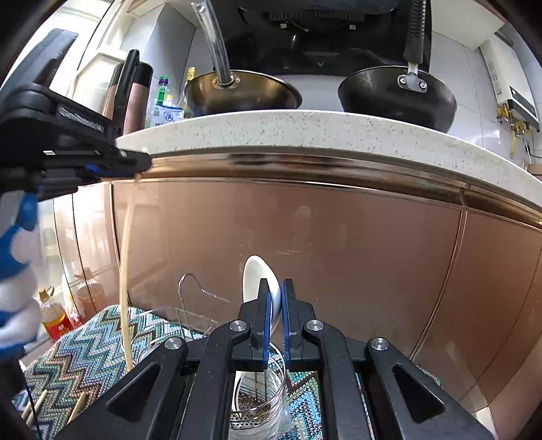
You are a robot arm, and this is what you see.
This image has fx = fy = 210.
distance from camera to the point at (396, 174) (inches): 8
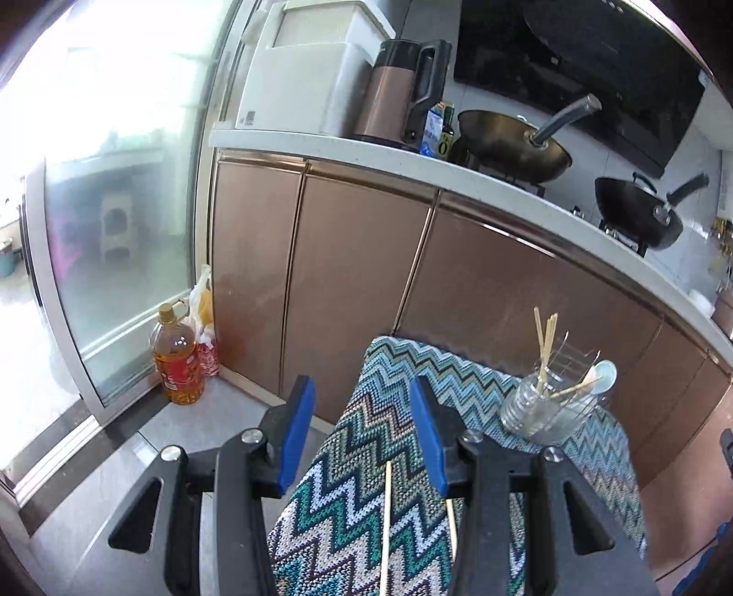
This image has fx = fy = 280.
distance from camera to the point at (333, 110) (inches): 18
